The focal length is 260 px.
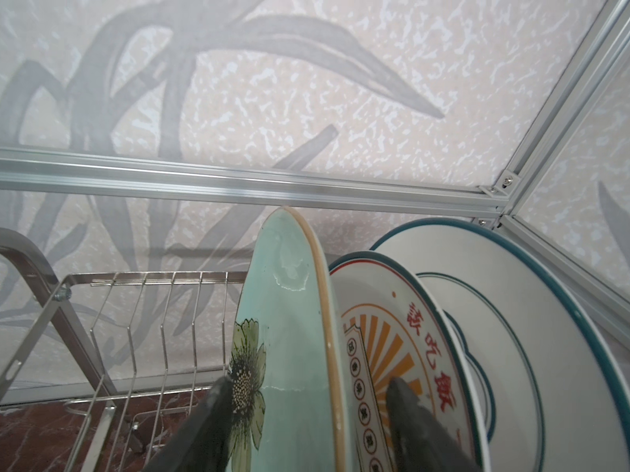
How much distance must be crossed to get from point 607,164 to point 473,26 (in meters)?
0.21

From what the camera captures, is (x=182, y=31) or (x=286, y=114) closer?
(x=182, y=31)

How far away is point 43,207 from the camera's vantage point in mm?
288

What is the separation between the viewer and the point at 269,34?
0.25 m

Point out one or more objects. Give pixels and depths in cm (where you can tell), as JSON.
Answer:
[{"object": "pale green plate", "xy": [286, 327]}, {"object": "cloud-outline plate", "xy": [511, 327], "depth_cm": 13.7}]

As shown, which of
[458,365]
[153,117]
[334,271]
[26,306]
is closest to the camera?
[458,365]

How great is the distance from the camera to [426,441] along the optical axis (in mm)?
66

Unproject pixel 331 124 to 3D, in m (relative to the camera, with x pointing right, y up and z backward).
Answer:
(0.018, 0.119, -0.306)

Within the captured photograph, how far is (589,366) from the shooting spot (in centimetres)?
9.9

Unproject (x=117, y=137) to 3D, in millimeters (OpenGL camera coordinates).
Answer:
(-202, 95, -266)

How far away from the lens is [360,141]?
1.068ft

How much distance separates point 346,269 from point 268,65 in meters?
0.20

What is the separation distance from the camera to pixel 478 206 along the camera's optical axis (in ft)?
1.25

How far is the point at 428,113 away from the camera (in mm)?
322

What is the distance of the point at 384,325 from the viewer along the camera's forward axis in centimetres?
16.5

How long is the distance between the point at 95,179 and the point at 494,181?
500mm

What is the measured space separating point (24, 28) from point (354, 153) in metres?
0.32

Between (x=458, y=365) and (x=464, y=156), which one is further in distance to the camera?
(x=464, y=156)
